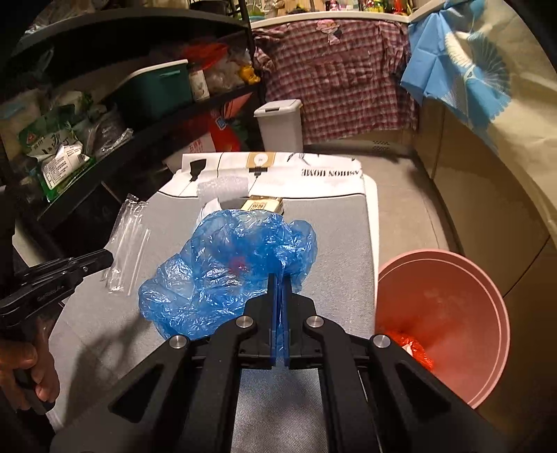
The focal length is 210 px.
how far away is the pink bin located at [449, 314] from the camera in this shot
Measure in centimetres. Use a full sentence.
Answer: Relative to the camera, the pink bin located at [449, 314] sits at a depth of 27.1 cm.
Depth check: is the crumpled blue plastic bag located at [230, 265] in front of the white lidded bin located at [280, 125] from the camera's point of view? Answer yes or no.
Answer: Yes.
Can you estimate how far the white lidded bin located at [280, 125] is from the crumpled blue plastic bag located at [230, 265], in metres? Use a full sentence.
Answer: The crumpled blue plastic bag located at [230, 265] and the white lidded bin located at [280, 125] sit about 0.914 m from each other.
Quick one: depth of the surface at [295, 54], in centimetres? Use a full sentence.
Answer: The distance between the lens and the surface at [295, 54] is 79.9 cm.
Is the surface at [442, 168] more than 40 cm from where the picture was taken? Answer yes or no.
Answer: Yes.
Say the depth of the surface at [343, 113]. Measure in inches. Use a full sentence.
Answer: In camera coordinates, the surface at [343, 113] has a depth of 37.7 in.
